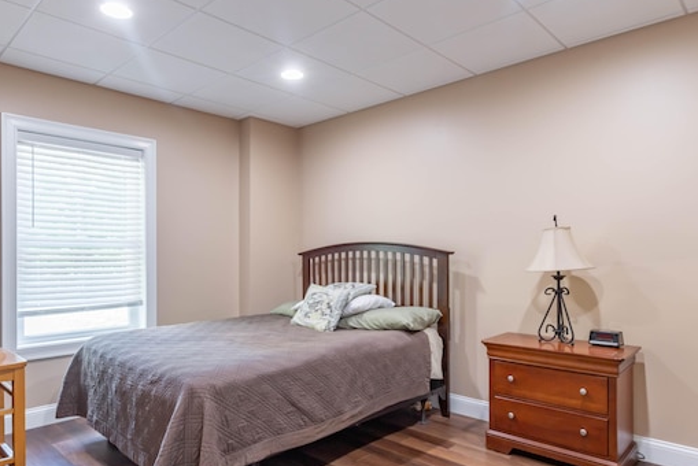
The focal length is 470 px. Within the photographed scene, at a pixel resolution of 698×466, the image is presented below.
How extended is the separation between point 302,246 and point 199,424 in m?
2.97

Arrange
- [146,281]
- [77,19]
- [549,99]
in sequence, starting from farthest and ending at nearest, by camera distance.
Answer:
[146,281]
[549,99]
[77,19]

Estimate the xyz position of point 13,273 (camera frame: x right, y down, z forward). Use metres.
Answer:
(-2.35, 0.28, 3.20)

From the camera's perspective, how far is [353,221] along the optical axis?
4440 mm

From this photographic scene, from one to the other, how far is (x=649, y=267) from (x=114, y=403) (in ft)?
10.4

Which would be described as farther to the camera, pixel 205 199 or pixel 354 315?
pixel 205 199

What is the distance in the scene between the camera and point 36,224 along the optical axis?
133 inches

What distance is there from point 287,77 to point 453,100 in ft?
4.30

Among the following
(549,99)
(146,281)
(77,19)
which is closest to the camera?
(77,19)

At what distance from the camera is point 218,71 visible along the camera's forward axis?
3.43 metres

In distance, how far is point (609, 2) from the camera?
2.60 metres

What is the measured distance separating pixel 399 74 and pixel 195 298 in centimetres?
262

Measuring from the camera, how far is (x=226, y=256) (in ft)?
14.8

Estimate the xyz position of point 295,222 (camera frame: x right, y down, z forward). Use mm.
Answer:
(-567, -105, 4916)

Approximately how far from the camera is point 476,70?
11.5 feet

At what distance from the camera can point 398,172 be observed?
13.5 feet

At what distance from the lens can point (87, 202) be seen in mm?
3644

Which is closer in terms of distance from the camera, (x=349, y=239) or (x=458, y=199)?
(x=458, y=199)

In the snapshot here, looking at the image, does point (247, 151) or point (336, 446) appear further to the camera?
point (247, 151)

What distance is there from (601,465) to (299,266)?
3157 millimetres

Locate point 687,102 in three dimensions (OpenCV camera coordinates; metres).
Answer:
(1.92, -0.74, 2.75)

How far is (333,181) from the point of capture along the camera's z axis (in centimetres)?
464

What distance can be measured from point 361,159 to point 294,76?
111cm
